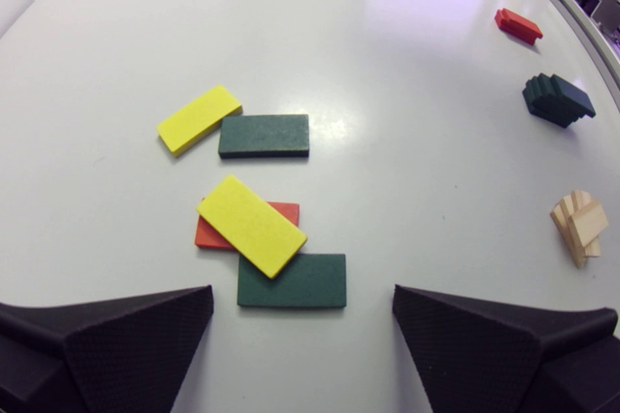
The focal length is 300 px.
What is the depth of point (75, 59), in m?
0.169
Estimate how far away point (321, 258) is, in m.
0.117
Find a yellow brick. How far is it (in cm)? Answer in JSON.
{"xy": [192, 123], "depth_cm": 13.6}
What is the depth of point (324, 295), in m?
0.112
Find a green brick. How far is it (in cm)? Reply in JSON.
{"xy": [309, 285], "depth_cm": 11.3}
